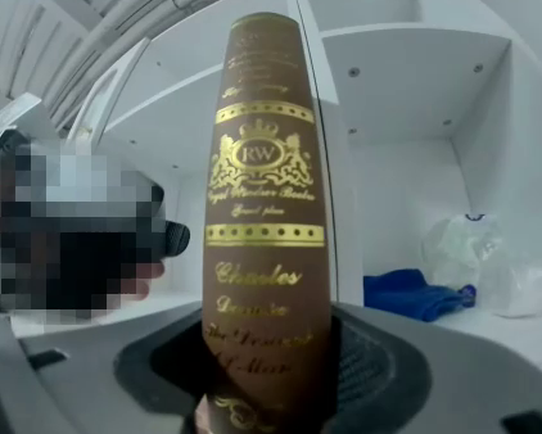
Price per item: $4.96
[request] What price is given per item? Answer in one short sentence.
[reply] The price given is $4.96 per item.
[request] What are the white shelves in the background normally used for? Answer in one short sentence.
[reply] They are normally used for storing or displaying things.
[request] Work out how far the book located at (269, 240) is from the camera's viewpoint.
[reply] 7.2 centimetres
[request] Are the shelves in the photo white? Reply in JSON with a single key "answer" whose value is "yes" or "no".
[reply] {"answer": "yes"}
[request] Quick one: how much further out is the surface at (333, 37) than the surface at (167, 244)?
[reply] 2.5 centimetres
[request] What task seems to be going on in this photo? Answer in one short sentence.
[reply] A gripper seems to be handling a brown book in front of some shelves.
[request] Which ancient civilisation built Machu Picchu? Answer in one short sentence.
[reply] Machu Picchu was built by the Inca.
